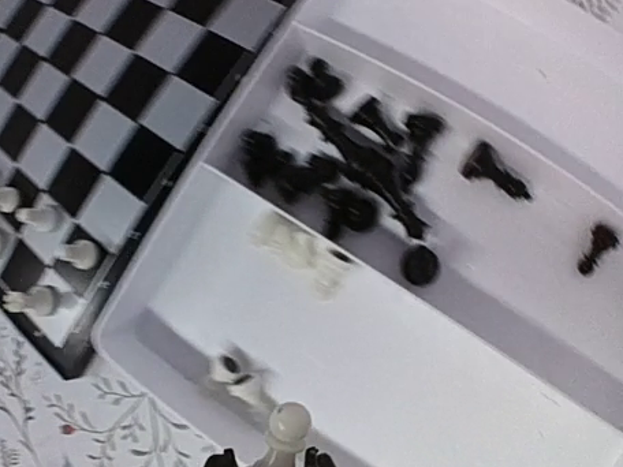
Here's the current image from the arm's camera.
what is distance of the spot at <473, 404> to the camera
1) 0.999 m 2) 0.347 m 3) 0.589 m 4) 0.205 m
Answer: 4
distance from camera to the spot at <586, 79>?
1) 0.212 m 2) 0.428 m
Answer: 1
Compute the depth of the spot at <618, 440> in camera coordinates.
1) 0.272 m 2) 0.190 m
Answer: 2
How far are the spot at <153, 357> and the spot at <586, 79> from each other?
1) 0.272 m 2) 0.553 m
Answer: 1
